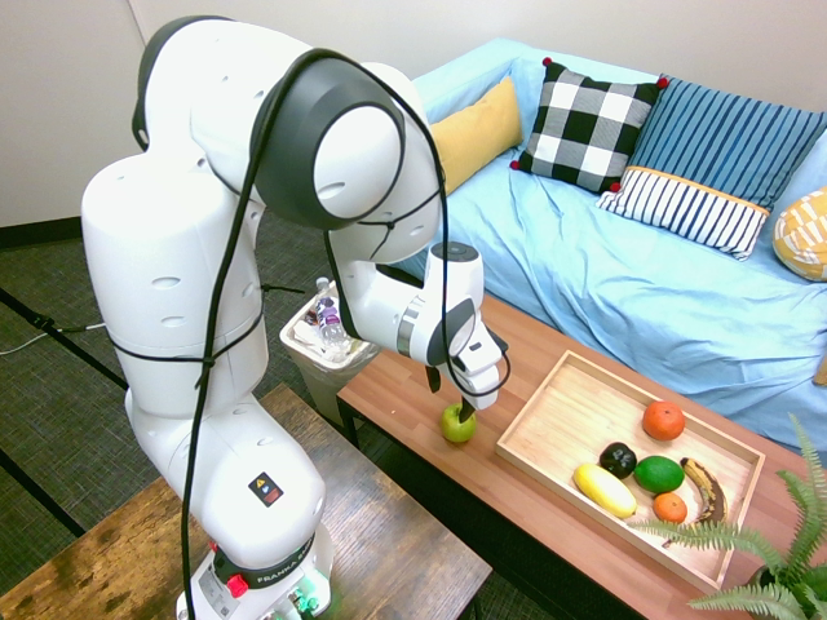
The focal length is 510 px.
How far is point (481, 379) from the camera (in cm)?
77.4
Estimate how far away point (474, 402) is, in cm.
80.8
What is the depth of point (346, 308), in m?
0.703
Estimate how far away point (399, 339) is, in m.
0.679
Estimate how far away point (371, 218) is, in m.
0.479
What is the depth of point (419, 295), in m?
0.689
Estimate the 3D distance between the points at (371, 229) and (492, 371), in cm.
38.3
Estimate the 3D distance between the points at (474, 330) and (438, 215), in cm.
30.6
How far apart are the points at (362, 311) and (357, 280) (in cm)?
5.9
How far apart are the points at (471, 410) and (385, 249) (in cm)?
46.1
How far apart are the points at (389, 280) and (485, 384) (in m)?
0.219
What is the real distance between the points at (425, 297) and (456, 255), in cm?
7.6
